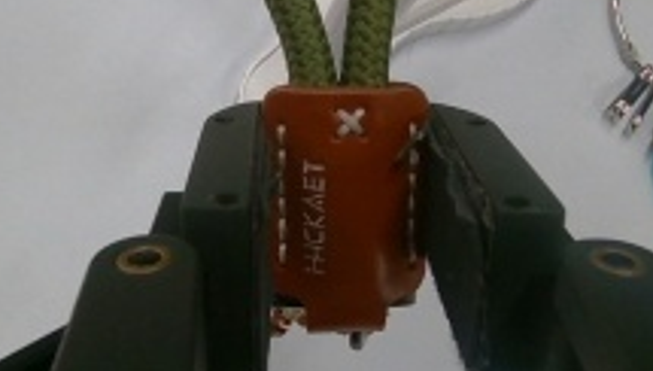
Question: What's the z-distance of the spot at (611, 101) from the camera?
Answer: 34.0 cm

Question: Please tell me the depth of the spot at (359, 357) as seen from the camera.
Answer: 28.9 cm

Question: Estimate how far the spot located at (350, 205) lies from the spot at (611, 101) in the physical scene.
Answer: 28.0 cm

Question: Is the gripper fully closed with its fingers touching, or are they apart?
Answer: The fingers are apart, with a leather piece between them.

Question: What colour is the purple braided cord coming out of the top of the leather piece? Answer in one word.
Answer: Green

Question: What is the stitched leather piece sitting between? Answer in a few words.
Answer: the two dark gripper fingers

Question: Is the spot located at (350, 205) in excess of 19 cm from the lens? Yes or no?
Answer: no

